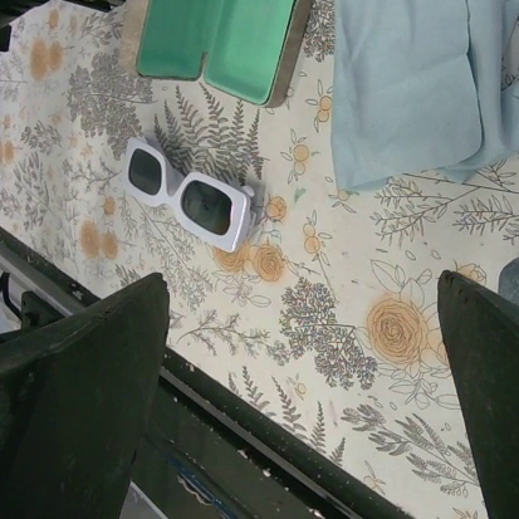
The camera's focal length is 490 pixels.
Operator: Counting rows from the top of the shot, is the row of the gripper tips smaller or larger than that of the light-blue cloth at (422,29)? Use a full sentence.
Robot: The row number is larger for the gripper tips.
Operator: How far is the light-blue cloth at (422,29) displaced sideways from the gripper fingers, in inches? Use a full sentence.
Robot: Seen from the wrist camera, the light-blue cloth at (422,29) is offset from the fingertips by 2.6 in right.
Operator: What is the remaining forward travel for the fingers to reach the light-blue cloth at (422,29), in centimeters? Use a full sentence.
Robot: Measured along the approach axis, the fingertips are short of the light-blue cloth at (422,29) by 16.9 cm.
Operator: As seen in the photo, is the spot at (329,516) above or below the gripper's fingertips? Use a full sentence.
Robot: The spot at (329,516) appears below the gripper's fingertips in the photo.
